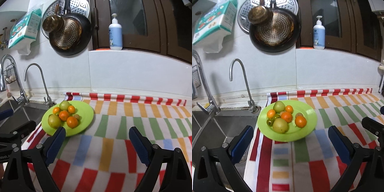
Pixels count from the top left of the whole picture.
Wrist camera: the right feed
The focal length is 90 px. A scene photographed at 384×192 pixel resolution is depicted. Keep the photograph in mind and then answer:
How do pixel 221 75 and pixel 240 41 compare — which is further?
pixel 221 75

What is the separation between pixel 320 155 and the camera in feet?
0.647

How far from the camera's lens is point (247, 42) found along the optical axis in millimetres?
352

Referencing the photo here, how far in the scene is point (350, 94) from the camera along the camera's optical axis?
1.552ft

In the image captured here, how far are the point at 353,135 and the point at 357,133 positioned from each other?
0.025 metres

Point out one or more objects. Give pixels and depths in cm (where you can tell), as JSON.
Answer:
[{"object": "soap bottle", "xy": [319, 34], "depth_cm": 34.7}, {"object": "lime green plate", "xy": [309, 115], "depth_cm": 33.3}, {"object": "steel sink", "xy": [210, 130]}]

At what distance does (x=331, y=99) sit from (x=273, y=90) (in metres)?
0.314

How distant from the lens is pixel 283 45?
350 mm

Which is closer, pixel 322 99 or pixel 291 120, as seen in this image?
pixel 291 120

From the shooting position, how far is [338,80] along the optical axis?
18.14 inches

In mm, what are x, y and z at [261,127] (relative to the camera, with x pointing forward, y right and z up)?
(284, -91, -107)

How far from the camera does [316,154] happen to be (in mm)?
202

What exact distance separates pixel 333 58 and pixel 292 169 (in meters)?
0.496

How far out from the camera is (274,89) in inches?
18.86

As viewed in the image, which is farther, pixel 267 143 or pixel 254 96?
pixel 254 96

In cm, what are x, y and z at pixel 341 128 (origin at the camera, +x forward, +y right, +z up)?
(27.0, 19.0, -11.6)

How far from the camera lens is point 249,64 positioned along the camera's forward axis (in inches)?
16.02

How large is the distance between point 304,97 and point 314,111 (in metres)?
0.125
